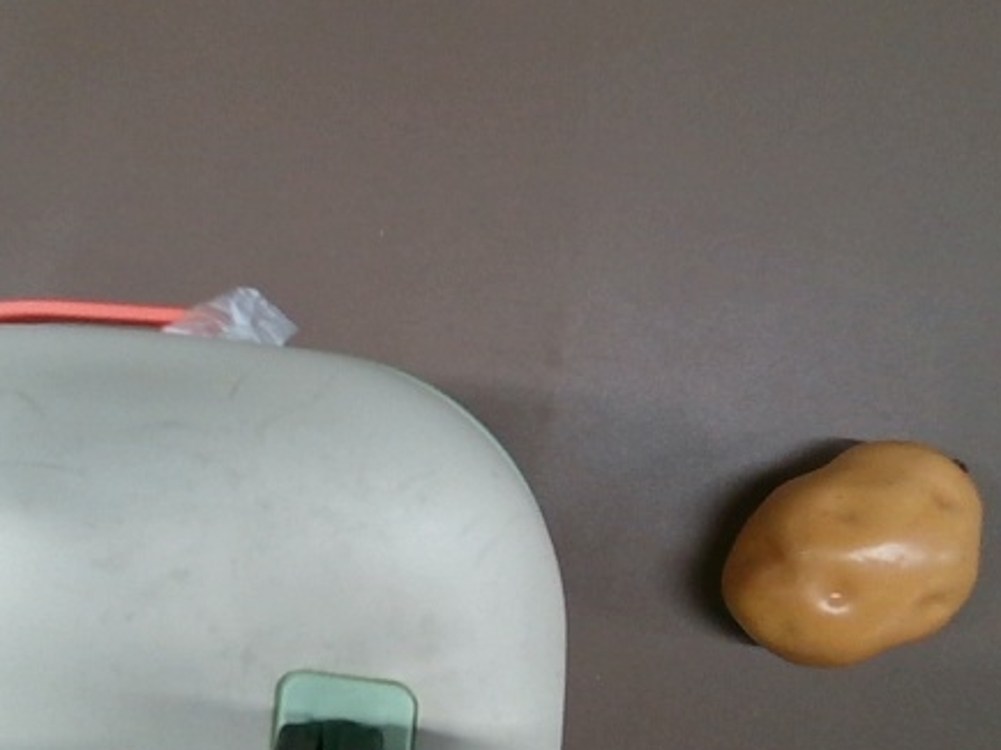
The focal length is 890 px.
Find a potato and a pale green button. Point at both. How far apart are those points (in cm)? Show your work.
Potato: at (852, 552), depth ~ 28.4 cm
Pale green button: at (347, 702), depth ~ 16.7 cm
Difference in the image plane ~ 15.6 cm
Depth difference = 28.4 - 16.7 = 11.7 cm
Total distance = sqrt(difference in the image plane**2 + depth difference**2) = sqrt(15.6**2 + 11.7**2) = 19.5 cm
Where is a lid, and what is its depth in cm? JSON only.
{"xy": [111, 610], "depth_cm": 17.0}
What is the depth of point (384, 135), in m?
0.347
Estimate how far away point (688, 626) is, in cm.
34.3
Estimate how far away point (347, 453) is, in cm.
17.0
